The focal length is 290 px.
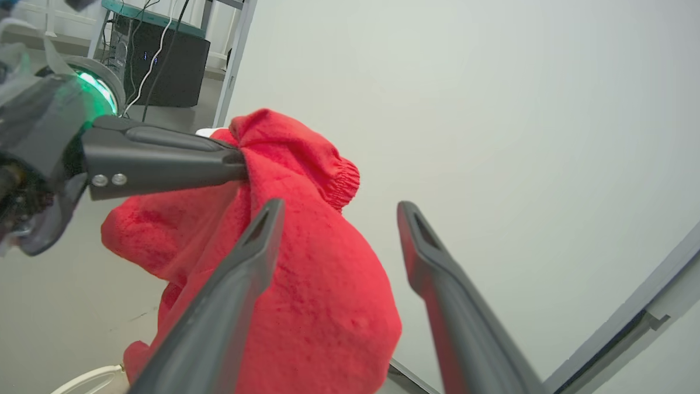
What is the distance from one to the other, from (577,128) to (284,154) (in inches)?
20.91

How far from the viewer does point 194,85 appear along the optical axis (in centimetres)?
186.7

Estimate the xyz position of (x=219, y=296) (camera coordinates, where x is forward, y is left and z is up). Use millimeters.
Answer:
(69, 32, -24)

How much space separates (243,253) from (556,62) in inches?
22.76

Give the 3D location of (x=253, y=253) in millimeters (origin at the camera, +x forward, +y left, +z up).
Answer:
(80, 27, -16)

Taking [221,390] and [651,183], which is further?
[651,183]

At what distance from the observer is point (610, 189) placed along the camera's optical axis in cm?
46.3

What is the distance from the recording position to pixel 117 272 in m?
0.68

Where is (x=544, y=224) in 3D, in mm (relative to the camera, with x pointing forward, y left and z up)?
(515, -349, -50)

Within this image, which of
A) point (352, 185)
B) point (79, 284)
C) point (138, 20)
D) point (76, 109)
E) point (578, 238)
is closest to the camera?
point (76, 109)

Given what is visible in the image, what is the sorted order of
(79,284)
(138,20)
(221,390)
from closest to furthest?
(221,390)
(79,284)
(138,20)

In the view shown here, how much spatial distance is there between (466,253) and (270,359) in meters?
0.55

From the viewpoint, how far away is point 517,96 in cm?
49.3

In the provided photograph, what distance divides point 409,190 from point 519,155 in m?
0.21

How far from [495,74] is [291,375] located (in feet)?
1.83

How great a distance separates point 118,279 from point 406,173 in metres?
0.72

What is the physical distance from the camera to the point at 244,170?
0.446 feet

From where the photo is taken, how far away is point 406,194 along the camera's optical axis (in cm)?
61.1

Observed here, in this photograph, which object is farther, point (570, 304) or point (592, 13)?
point (570, 304)

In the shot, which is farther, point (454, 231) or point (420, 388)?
point (420, 388)

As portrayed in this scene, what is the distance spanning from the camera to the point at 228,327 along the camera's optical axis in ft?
0.21

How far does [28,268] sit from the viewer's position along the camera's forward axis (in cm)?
58.8

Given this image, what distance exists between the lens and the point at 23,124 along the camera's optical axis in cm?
7.9
